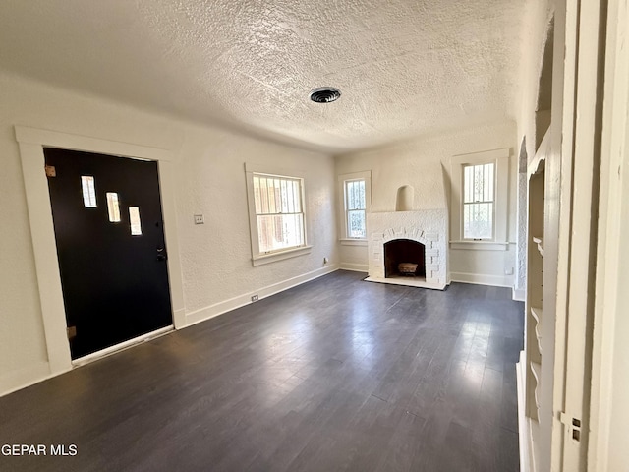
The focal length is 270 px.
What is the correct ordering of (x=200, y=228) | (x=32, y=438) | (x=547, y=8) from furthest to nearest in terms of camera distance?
(x=200, y=228), (x=32, y=438), (x=547, y=8)

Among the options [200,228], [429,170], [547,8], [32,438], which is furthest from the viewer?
[429,170]

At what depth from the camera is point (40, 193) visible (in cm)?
222

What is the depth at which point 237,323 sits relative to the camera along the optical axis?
10.6ft

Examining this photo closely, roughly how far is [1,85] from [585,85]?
133 inches

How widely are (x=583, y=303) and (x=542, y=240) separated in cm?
87

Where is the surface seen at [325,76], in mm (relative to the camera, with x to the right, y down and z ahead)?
(95, -1345, 2244)

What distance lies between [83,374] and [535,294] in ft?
11.3

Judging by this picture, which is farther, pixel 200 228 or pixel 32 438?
pixel 200 228

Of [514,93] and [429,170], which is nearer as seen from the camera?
[514,93]

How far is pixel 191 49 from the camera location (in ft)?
6.03

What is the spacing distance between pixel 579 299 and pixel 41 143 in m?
3.37

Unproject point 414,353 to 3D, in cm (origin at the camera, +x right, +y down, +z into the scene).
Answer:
(89, 105, 238)

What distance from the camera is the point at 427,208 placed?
4488 mm

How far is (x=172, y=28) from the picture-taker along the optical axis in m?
1.63

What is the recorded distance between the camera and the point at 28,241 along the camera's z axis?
218 cm

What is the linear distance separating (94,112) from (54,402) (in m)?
2.45

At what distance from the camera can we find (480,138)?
410cm

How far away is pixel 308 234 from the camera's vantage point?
5047 millimetres

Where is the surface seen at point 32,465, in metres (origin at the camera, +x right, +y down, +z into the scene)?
(-1.56, 1.27, 1.48)

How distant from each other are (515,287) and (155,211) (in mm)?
4631

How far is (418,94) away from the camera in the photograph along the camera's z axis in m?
2.70

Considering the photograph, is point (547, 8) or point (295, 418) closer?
point (547, 8)
